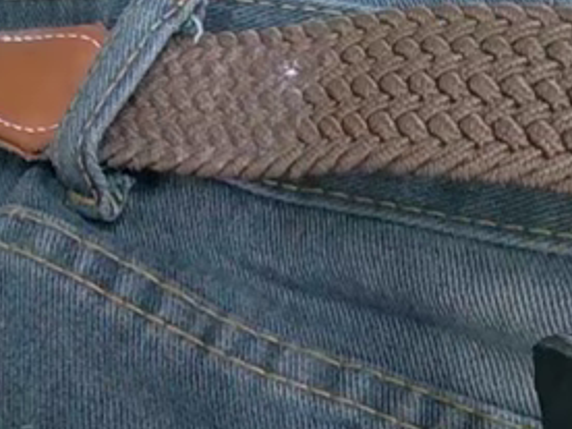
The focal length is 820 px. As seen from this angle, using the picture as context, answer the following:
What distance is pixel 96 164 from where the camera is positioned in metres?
0.152

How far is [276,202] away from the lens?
0.151 metres

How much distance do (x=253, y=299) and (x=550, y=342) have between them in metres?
0.059

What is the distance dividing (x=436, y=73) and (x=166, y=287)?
5.8 centimetres

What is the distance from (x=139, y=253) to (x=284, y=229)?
28mm

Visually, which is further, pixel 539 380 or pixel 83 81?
pixel 83 81

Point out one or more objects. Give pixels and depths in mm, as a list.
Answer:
- denim shorts [258,355]: 133 mm

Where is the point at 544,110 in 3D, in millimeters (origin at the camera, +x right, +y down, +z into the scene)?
(38, -15, 124)

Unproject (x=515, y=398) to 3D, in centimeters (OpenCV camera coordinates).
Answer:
(3.4, 2.8, 12.2)

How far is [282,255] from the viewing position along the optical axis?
0.147m

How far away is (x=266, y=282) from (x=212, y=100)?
3.4cm

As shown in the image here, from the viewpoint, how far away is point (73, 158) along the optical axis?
0.497 feet

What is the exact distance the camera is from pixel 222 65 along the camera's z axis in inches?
5.95

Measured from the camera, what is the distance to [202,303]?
0.464 feet

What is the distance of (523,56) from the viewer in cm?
12.9

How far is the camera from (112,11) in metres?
0.189
